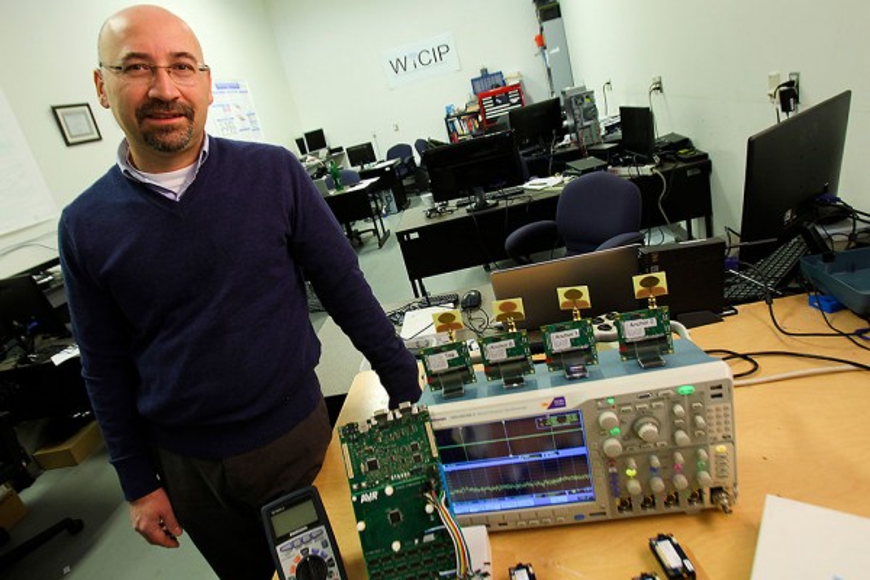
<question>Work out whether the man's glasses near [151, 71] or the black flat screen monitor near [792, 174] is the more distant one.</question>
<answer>the black flat screen monitor</answer>
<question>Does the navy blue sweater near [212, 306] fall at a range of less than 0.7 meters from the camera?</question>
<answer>no</answer>
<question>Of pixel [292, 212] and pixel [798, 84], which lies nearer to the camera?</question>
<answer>pixel [292, 212]</answer>
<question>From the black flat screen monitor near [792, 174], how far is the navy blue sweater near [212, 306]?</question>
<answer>1.06 meters</answer>
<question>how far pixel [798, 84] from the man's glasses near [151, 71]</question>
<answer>1.58 meters</answer>
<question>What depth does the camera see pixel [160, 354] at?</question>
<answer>0.98 meters</answer>
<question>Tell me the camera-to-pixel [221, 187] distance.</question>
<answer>0.98 meters</answer>
